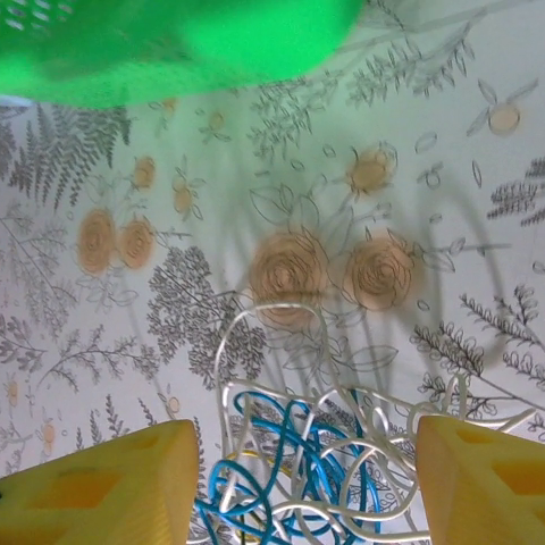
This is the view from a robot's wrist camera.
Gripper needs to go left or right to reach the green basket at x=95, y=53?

Left

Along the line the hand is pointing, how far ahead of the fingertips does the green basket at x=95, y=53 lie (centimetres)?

Around 5.0 cm

